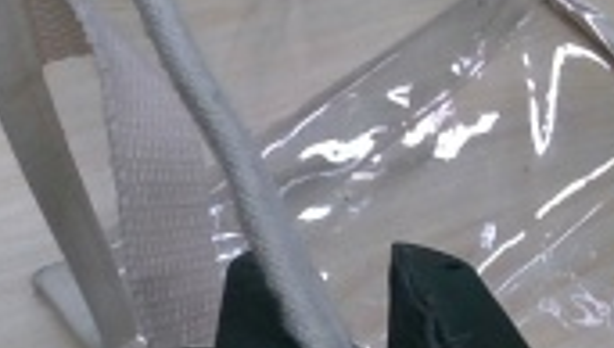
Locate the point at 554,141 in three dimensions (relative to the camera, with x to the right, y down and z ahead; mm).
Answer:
(98, -12, 318)

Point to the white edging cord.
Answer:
[235, 152]

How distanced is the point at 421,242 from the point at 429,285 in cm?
19.1

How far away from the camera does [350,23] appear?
0.325 metres

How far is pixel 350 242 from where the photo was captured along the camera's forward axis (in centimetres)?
27.9

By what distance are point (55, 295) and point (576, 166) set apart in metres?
0.204

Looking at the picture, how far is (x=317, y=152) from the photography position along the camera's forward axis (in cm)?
29.3

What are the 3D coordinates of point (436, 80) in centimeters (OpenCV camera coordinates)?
(5.1, -3.6, 32.0)

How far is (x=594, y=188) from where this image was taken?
31.2 centimetres

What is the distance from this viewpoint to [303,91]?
1.001 ft

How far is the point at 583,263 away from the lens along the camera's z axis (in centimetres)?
29.5

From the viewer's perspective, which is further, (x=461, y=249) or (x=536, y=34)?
(x=536, y=34)

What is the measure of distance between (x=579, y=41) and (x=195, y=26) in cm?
16.3

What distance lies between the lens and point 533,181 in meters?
0.307

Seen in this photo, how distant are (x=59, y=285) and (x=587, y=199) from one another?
0.658 feet

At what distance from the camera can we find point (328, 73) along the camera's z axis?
12.26 inches
